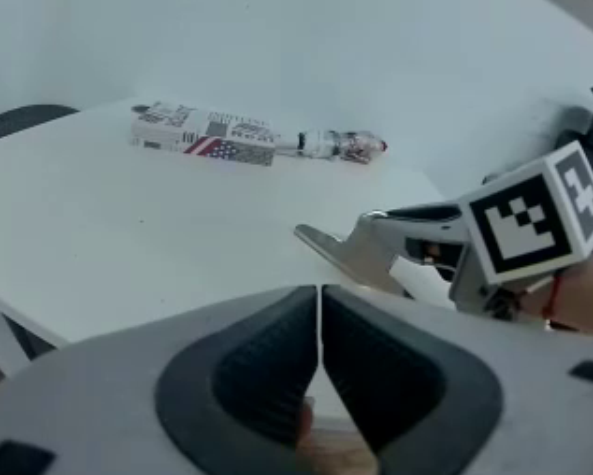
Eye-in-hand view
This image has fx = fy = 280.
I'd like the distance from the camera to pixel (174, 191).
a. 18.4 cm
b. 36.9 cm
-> b
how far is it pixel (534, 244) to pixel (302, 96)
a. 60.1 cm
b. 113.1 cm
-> a
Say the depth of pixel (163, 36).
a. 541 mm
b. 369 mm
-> a
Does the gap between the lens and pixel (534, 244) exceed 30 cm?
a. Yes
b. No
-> b
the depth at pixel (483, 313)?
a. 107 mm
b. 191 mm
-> b
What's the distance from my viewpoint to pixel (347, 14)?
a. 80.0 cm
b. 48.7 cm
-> b
